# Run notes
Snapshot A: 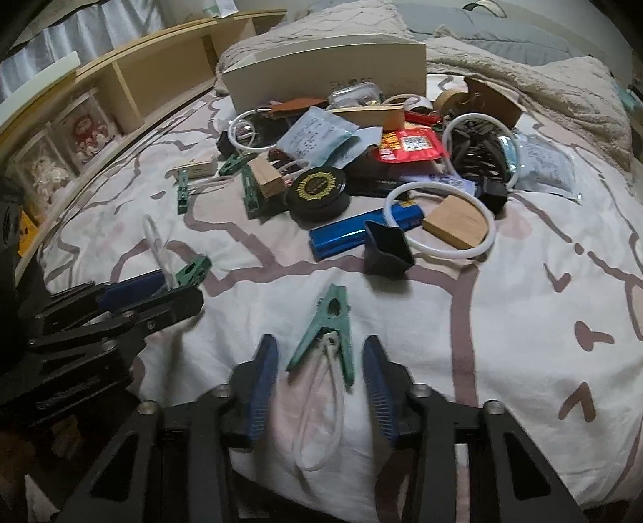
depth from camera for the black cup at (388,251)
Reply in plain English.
Along the camera's viewing axis, the black cup at (388,251) is 0.134 m out.

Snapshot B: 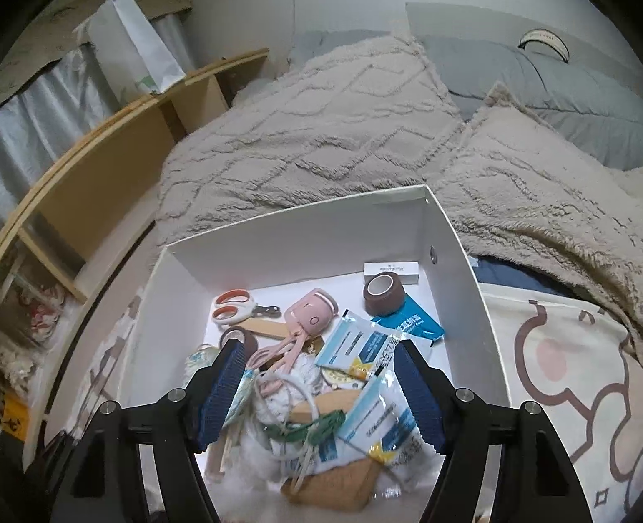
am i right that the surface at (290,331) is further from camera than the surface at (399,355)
yes

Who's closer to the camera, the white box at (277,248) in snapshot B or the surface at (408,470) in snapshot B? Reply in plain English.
Between the white box at (277,248) in snapshot B and the surface at (408,470) in snapshot B, the one more in the foreground is the surface at (408,470) in snapshot B.

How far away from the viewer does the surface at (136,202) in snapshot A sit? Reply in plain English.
From where the picture was taken, the surface at (136,202) in snapshot A is about 0.255 m away.

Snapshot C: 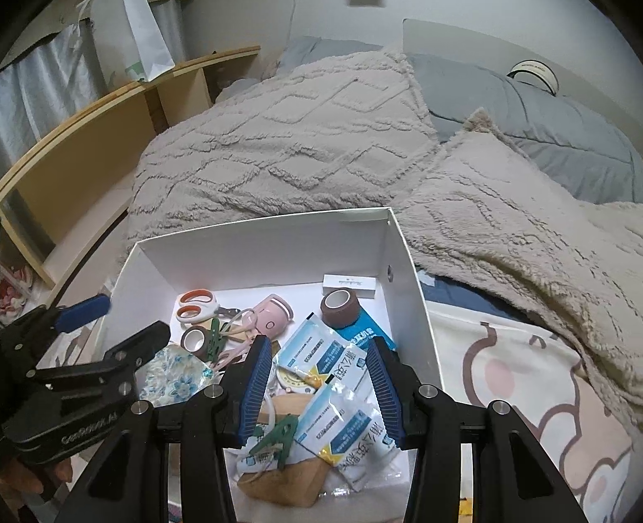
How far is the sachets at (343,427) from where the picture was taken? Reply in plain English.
The range from the camera to the sachets at (343,427) is 0.175 m.

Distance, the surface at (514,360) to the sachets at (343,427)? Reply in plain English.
The distance of the surface at (514,360) from the sachets at (343,427) is about 0.212 m.

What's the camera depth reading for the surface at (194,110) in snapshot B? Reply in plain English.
Measured from the camera, the surface at (194,110) in snapshot B is 0.716 m away.

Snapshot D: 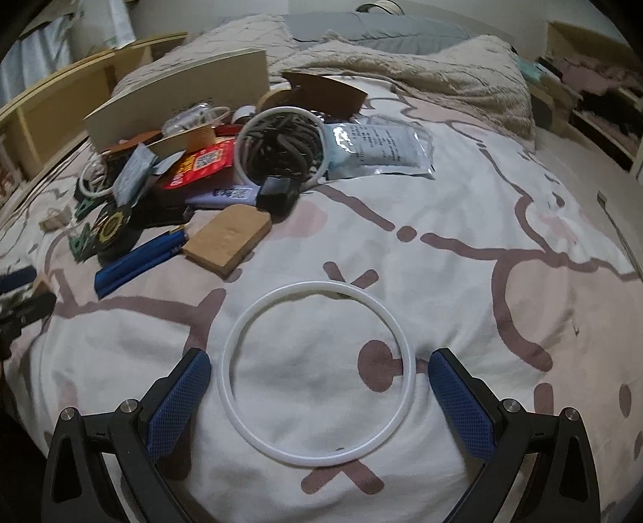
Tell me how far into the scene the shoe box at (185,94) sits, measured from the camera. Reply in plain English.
From where the picture was taken, the shoe box at (185,94) is about 0.275 m away.

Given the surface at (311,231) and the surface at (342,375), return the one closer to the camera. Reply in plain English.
When the surface at (311,231) and the surface at (342,375) are compared by distance to the camera, the closer is the surface at (342,375).

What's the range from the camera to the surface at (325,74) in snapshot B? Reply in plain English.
The camera sees the surface at (325,74) in snapshot B at a depth of 0.410 m.

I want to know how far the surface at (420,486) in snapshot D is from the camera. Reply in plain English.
The range from the camera to the surface at (420,486) in snapshot D is 0.061 m.

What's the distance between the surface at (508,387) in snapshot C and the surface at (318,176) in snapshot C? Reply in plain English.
The distance from the surface at (508,387) in snapshot C to the surface at (318,176) in snapshot C is 0.406 m.

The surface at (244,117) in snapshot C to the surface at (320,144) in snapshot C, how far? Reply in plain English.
The surface at (244,117) in snapshot C and the surface at (320,144) in snapshot C sit about 0.162 m from each other.

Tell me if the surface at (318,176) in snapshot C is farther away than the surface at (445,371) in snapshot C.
yes

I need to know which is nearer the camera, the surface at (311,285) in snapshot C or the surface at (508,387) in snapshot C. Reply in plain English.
Of the two, the surface at (311,285) in snapshot C and the surface at (508,387) in snapshot C, the one nearest the camera is the surface at (508,387) in snapshot C.

